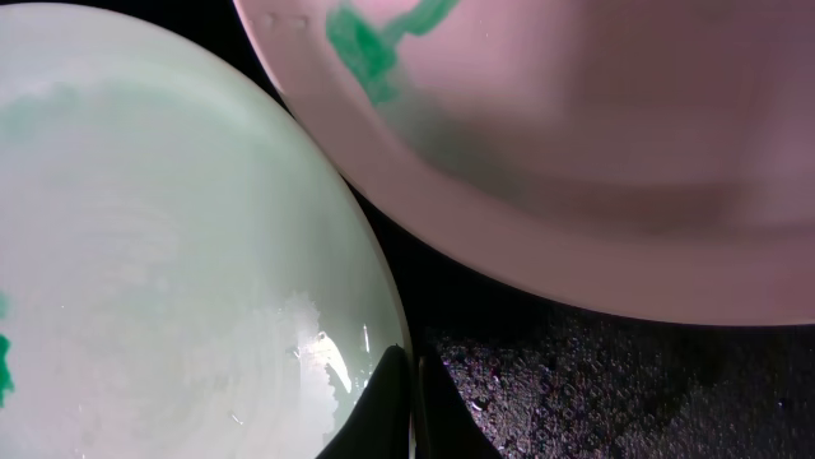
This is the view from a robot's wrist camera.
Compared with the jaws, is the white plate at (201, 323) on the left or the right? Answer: left
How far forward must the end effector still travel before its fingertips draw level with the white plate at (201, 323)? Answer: 30 millimetres
